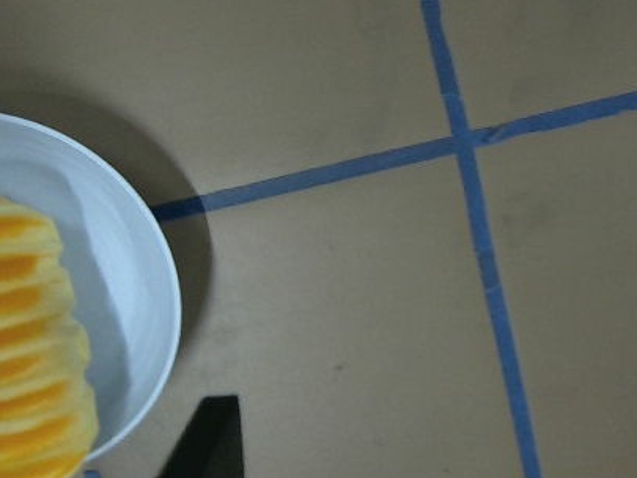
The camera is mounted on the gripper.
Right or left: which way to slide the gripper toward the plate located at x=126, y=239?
left

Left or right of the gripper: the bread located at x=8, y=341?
left

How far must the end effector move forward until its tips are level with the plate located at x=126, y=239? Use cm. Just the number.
22.8

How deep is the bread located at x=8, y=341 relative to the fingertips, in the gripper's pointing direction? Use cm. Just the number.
18.2

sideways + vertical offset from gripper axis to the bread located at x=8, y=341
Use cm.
left by 20.1, down by 5.7

